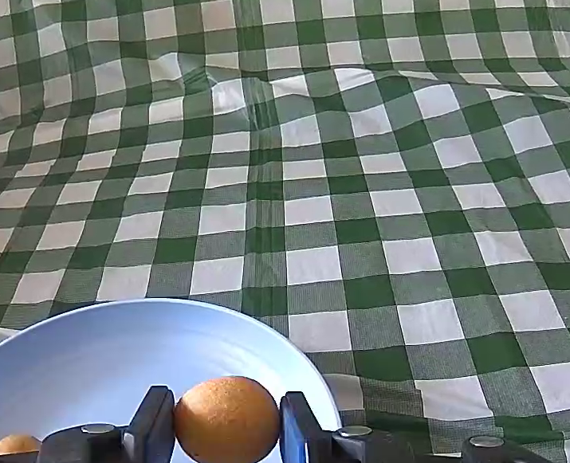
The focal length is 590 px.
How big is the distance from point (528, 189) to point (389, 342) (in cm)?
18.0

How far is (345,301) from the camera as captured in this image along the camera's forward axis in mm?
333

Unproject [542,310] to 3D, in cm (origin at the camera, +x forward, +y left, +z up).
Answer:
(30.9, -14.4, -4.2)

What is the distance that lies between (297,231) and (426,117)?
0.17 m

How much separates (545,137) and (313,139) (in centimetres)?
19.0

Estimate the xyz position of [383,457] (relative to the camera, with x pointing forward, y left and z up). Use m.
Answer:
(0.091, -0.016, -0.036)

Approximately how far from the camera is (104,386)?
28.5cm

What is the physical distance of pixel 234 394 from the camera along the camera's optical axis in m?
0.13

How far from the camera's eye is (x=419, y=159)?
1.480 ft

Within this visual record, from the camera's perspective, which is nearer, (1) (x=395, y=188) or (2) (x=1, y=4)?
(1) (x=395, y=188)

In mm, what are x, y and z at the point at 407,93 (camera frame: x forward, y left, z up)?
(493, -105, 117)

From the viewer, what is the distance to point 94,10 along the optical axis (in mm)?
570

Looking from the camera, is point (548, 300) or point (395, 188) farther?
point (395, 188)

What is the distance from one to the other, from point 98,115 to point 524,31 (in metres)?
0.44

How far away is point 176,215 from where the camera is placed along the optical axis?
418mm

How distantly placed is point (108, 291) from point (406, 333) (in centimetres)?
18.4

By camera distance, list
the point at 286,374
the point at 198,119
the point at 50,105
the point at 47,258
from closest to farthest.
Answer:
the point at 286,374 < the point at 47,258 < the point at 198,119 < the point at 50,105

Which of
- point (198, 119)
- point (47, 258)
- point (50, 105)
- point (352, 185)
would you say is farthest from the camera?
point (50, 105)

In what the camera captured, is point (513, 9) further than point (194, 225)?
Yes

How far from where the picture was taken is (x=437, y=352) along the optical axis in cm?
29.3

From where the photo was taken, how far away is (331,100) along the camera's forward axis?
515mm

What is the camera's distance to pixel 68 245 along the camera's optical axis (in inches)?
15.93

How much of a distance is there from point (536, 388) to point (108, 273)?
266mm
